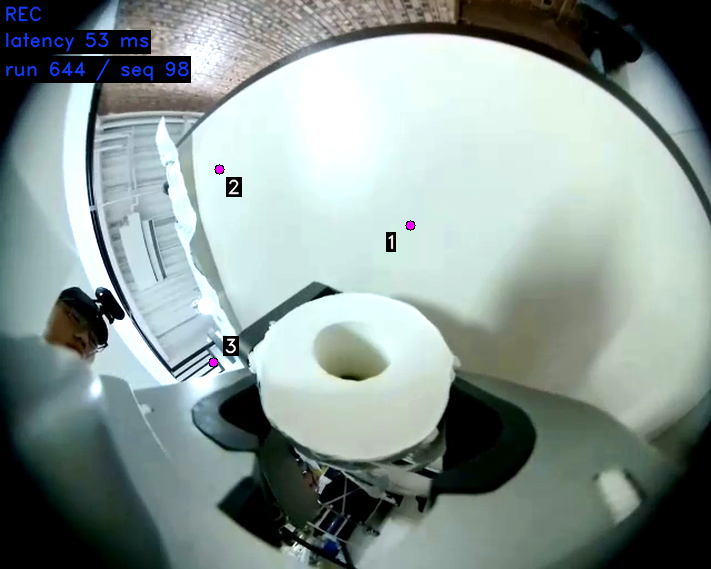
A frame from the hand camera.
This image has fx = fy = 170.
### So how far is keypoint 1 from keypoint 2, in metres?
0.275

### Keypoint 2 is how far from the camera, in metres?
0.172

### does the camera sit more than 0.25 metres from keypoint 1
nope

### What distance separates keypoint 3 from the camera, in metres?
2.508

